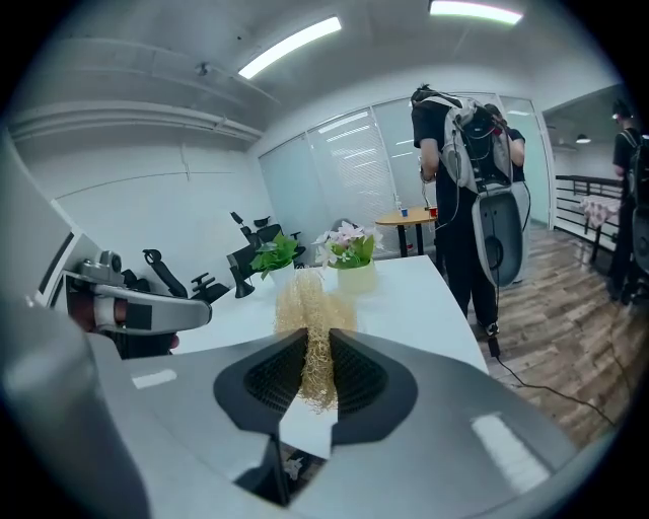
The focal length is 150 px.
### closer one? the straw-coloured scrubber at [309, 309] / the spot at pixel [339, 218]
The straw-coloured scrubber at [309, 309].

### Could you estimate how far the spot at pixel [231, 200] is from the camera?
218 cm.

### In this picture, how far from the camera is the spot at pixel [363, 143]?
190 cm.

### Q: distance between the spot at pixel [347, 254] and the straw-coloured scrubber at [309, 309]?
30 cm.

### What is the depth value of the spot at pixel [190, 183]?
158 cm.

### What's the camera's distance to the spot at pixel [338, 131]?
194 cm.

